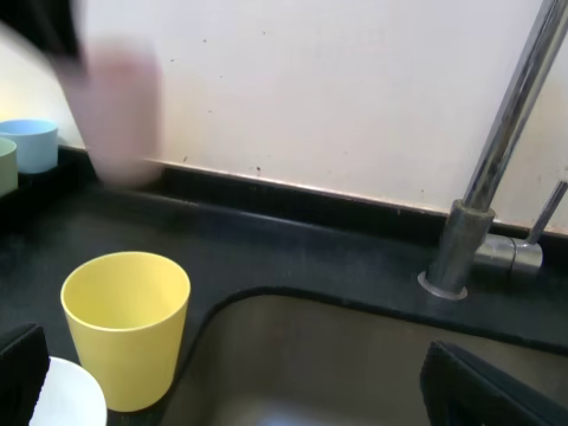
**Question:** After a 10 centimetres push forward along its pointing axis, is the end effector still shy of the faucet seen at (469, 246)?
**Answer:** Yes.

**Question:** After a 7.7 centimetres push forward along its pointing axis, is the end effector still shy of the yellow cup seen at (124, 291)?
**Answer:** Yes.

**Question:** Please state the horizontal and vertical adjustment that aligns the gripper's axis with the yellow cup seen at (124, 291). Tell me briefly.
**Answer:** Move 8.0 centimetres to the left and 9.8 centimetres down.

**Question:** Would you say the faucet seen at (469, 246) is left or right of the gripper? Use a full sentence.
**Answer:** Relative to my fingers, the faucet seen at (469, 246) is on my right.

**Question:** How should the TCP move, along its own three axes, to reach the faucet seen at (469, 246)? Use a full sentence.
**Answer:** Move the gripper 21.7 centimetres to the right, 12.1 centimetres down and 24.2 centimetres forward.

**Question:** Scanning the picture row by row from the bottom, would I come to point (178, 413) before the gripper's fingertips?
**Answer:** Yes.

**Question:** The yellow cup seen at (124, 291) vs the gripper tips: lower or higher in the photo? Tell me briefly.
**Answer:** In the photo, the yellow cup seen at (124, 291) appears higher than the gripper tips.

